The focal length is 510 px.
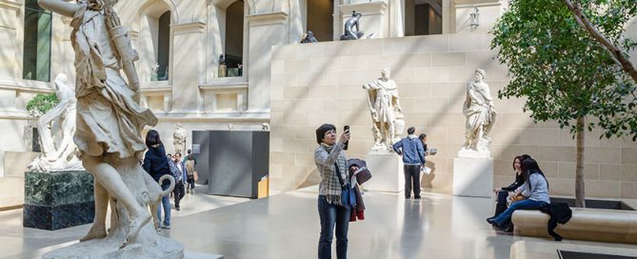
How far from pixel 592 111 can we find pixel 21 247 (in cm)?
962

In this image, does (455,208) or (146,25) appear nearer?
(455,208)

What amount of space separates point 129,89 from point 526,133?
36.7ft

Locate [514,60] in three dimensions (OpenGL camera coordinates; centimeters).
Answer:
(362, 128, -934)

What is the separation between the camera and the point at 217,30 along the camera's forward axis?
76.0 ft

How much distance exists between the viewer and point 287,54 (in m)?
16.4

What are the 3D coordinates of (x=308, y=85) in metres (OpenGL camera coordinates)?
(-0.30, 1.39, -15.91)

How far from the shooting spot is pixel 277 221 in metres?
8.52

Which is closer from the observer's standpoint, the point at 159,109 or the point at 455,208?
the point at 455,208

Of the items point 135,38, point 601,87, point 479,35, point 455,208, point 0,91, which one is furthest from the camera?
point 135,38

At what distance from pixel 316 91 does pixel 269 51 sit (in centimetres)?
607

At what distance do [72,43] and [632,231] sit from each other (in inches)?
282

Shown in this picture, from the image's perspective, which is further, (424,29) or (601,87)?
(424,29)

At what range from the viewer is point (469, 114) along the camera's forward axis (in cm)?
1206

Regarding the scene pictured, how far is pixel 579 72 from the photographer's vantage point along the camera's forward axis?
26.5ft

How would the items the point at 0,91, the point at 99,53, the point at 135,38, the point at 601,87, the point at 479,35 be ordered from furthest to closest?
the point at 135,38, the point at 0,91, the point at 479,35, the point at 601,87, the point at 99,53

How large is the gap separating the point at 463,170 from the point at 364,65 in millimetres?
4593

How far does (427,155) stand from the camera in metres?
14.0

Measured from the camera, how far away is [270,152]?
1656cm

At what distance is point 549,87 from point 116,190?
7198 millimetres

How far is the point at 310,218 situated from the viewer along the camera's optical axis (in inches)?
349

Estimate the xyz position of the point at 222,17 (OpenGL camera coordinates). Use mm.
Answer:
(-4478, 5209, -23547)

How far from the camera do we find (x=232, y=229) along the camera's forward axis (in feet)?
25.1
